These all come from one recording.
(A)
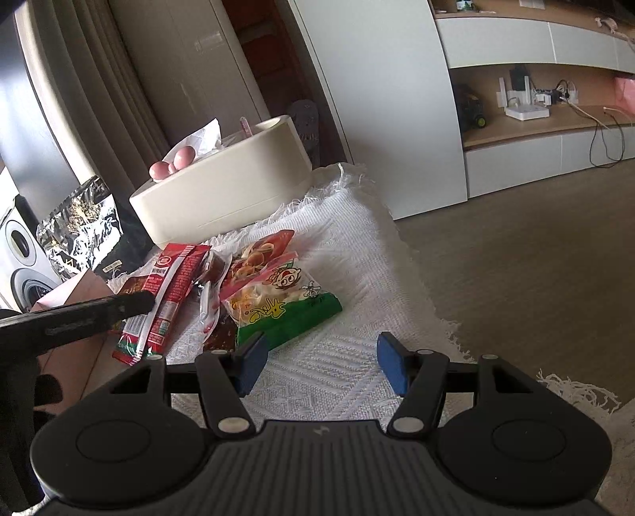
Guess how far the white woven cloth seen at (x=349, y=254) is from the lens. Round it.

I'd say 24 cm.

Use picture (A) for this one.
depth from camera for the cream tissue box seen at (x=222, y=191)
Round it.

I'd estimate 31 cm.

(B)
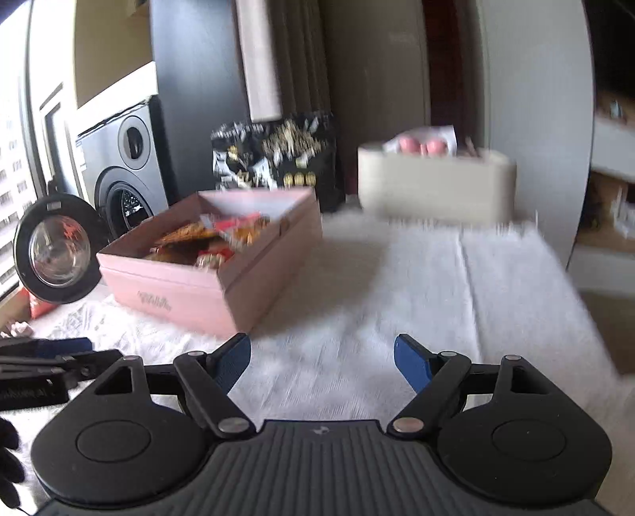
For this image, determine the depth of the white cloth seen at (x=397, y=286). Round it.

It's roughly 26 cm from the lens.

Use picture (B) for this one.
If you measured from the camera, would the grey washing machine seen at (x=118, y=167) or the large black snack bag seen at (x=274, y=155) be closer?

the large black snack bag

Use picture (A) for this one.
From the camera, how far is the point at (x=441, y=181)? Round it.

104 cm.

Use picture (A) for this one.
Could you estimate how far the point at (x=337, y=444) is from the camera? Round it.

I'd estimate 5 cm.

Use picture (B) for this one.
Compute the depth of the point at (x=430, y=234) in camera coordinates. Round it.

It's 34 cm away.

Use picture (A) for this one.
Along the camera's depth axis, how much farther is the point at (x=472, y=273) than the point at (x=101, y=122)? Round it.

38 cm farther.

